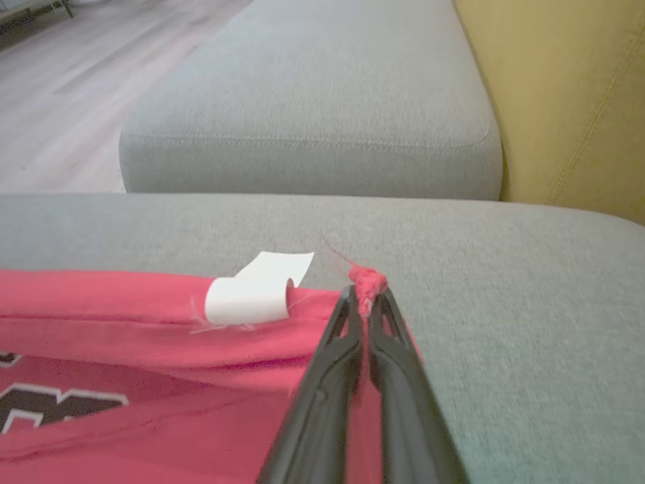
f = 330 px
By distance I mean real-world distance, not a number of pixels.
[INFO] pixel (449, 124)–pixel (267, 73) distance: 27.8 centimetres.
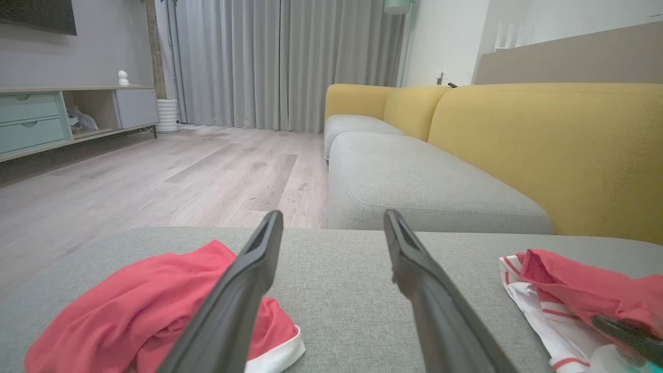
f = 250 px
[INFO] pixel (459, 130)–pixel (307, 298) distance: 124.3 centimetres.
